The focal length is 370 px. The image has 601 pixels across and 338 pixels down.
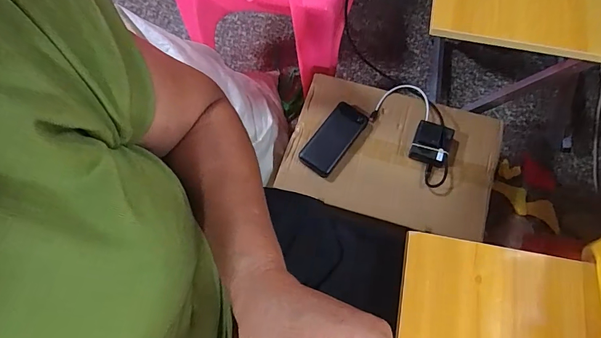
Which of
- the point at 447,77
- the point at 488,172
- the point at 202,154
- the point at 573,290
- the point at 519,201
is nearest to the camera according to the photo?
the point at 202,154

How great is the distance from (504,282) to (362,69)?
2.586 ft

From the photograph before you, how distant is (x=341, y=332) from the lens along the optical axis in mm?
185

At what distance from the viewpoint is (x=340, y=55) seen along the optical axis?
1.048 metres

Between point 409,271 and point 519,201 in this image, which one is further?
point 519,201

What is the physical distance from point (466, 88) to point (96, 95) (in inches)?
39.59

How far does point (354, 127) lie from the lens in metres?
0.747

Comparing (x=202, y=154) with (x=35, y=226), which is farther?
(x=202, y=154)

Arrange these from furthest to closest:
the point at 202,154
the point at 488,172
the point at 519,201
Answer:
the point at 519,201, the point at 488,172, the point at 202,154

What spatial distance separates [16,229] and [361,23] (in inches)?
43.09

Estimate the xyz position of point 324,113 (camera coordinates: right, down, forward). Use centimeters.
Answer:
(5.2, -11.8, 78.3)

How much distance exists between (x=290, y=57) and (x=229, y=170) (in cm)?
81.6

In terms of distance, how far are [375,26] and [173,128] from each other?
0.981m

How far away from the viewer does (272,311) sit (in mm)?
196

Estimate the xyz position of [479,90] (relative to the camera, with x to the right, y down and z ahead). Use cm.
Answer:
(50.3, -22.1, 100.8)

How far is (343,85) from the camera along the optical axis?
812 mm

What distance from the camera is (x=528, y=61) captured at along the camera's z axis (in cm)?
102.3

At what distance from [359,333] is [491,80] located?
1.033 metres

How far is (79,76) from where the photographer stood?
193 mm

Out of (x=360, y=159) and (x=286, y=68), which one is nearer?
(x=360, y=159)

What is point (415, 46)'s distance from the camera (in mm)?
1060

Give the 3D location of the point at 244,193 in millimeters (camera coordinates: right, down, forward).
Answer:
(-41, 17, 276)

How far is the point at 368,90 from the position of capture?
2.641ft
